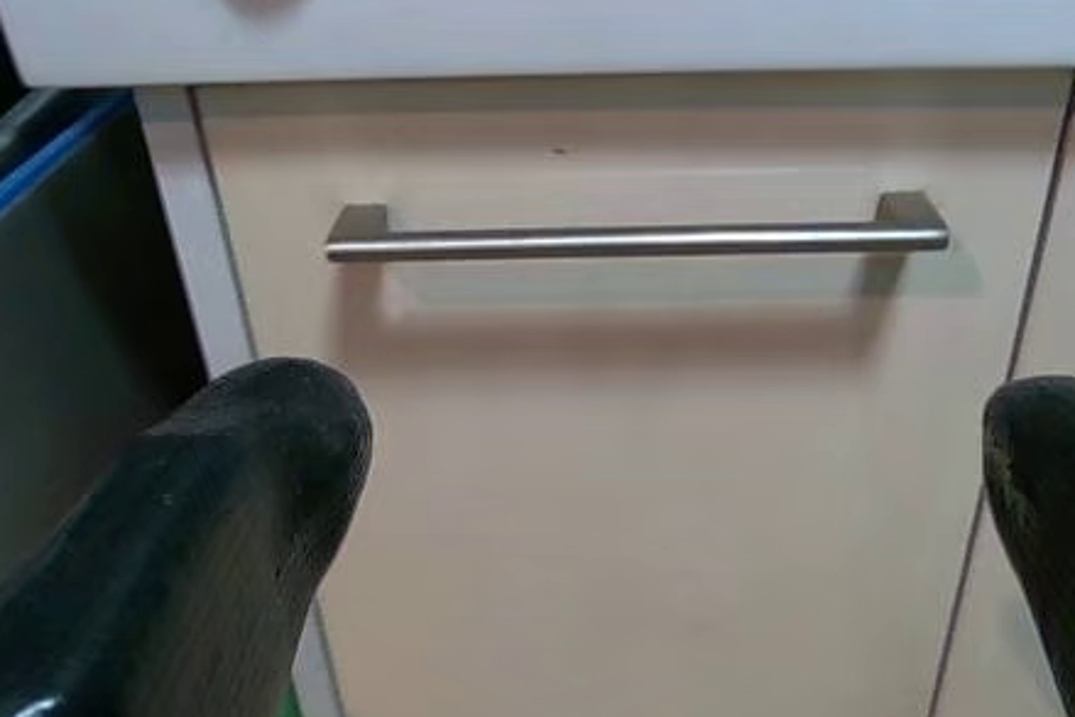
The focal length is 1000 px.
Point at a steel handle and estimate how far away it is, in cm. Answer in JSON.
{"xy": [633, 243], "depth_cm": 32.2}
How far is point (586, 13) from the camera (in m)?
0.294
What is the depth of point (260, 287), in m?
0.364
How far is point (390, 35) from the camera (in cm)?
30.0
